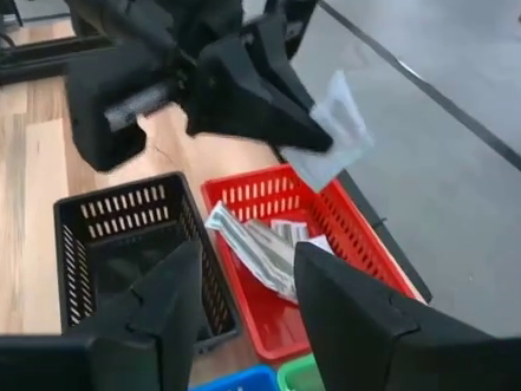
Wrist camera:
If the robot was trying to centre the black bin at (123, 223), did its aim overshoot to the left?
Answer:
no
Would a gripper starting at the left edge of the image have less or more risk of hitting the black bin at (123, 223) than one at the right edge?
Answer:
more
